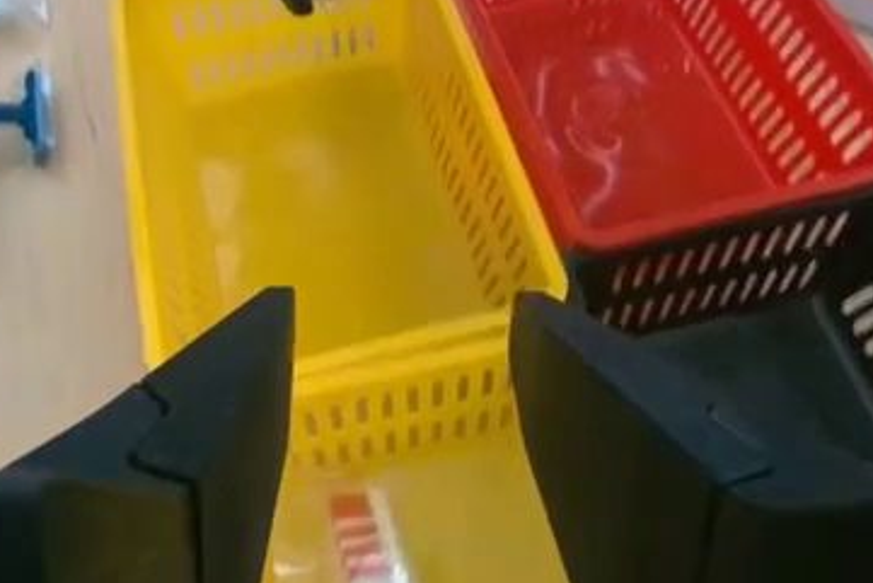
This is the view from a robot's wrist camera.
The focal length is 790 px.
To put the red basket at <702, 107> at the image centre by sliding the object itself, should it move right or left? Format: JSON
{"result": "left"}
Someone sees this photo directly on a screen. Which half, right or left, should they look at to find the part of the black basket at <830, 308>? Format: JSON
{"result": "right"}
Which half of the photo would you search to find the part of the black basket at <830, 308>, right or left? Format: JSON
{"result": "right"}
